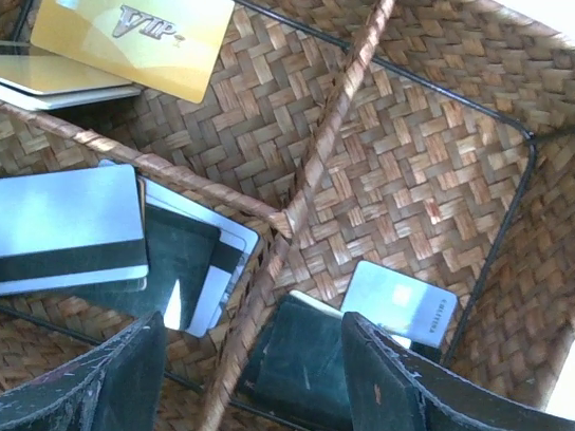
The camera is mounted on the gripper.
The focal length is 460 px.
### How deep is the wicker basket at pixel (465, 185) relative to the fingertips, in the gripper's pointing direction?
Roughly 0.097 metres.

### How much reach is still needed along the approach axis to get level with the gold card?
Roughly 0.141 metres.

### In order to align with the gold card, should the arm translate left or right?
Left.

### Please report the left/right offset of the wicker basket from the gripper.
0.106 metres right.

